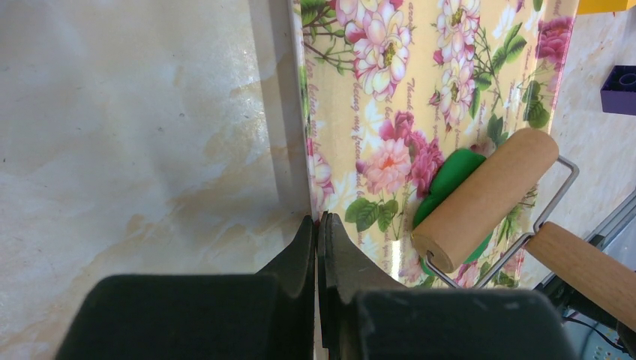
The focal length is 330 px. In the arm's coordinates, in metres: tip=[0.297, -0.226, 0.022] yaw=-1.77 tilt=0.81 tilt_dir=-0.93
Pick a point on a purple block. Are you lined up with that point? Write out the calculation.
Purple block: at (619, 86)
Spot straight below the gripper: (316, 217)
Offset right in the image ≈ 0.353 m
Offset up in the image ≈ 0.058 m
Image right, in the arm's axes = (cos(yaw), sin(yaw)) = (cos(-1.77), sin(-1.77)) = (-0.198, -0.980)
Image up, in the arm's axes = (-sin(yaw), cos(yaw)) = (0.980, -0.198)
Move = offset right * image right + offset up * image up = 0.353 * (-0.198, -0.980) + 0.058 * (0.980, -0.198) = (-0.013, -0.357) m
Goal = tip + move = (0.297, -0.226) + (-0.013, -0.357) = (0.284, -0.583) m
Length of the move = sqrt((-0.013)^2 + (-0.357)^2) = 0.357 m
Lined up (within 0.02 m)? 0.357 >= 0.02, so no
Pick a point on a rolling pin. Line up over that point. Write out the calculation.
Rolling pin: at (454, 229)
Spot straight below the gripper: (316, 217)
Offset right in the image ≈ 0.068 m
Offset up in the image ≈ -0.012 m
Image right, in the arm's axes = (cos(yaw), sin(yaw)) = (cos(-1.77), sin(-1.77)) = (-0.198, -0.980)
Image up, in the arm's axes = (-sin(yaw), cos(yaw)) = (0.980, -0.198)
Move = offset right * image right + offset up * image up = 0.068 * (-0.198, -0.980) + (-0.012) * (0.980, -0.198) = (-0.025, -0.064) m
Goal = tip + move = (0.297, -0.226) + (-0.025, -0.064) = (0.272, -0.290) m
Length of the move = sqrt((-0.025)^2 + (-0.064)^2) = 0.069 m
Lined up already (within 0.02 m)? 0.069 >= 0.02, so no
